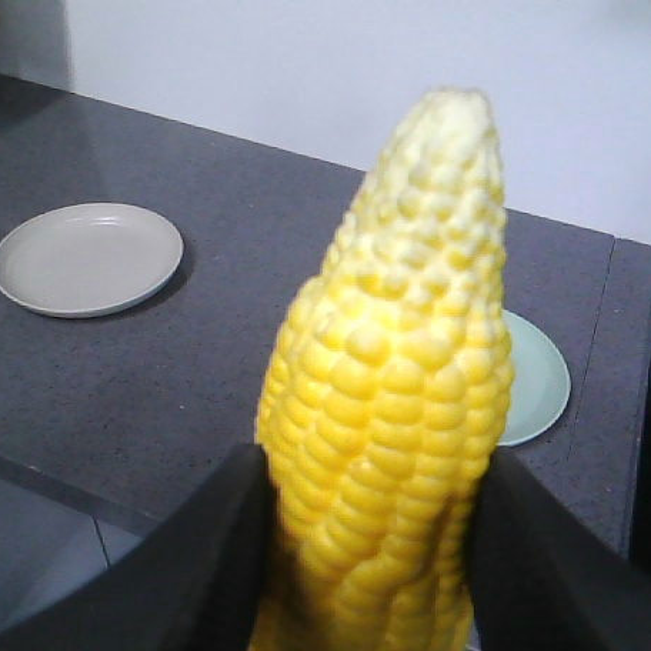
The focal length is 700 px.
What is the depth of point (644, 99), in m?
0.815
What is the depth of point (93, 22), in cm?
103.7
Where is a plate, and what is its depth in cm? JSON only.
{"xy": [80, 260], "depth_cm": 81.3}
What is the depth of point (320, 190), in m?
0.963
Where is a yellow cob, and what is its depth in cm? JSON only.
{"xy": [384, 400], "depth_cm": 9.9}
